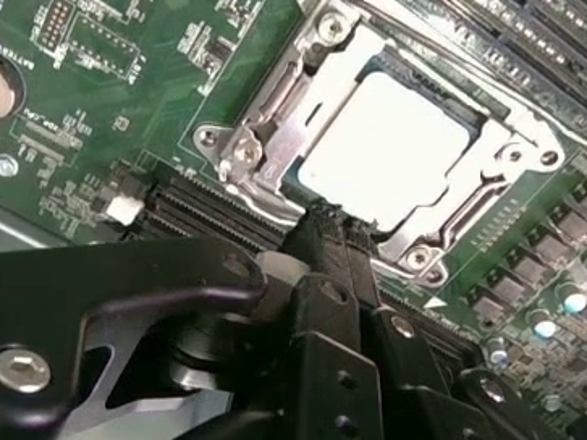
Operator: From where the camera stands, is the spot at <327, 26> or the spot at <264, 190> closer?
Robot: spot at <327, 26>
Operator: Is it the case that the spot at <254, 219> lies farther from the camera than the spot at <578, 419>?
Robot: no
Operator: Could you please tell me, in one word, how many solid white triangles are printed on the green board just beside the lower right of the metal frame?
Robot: One
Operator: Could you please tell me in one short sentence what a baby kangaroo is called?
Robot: A baby kangaroo is called a joey.
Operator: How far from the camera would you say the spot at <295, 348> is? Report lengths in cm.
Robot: 9.8
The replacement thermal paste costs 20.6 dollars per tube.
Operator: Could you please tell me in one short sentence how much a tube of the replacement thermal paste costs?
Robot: A tube of the replacement thermal paste costs 20.6 dollars.
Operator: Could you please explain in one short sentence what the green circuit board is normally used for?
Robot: It is normally used to connect a computer's electronic parts so they can work together.
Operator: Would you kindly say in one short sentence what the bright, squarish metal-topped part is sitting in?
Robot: It is sitting in a silver metal frame on the board.
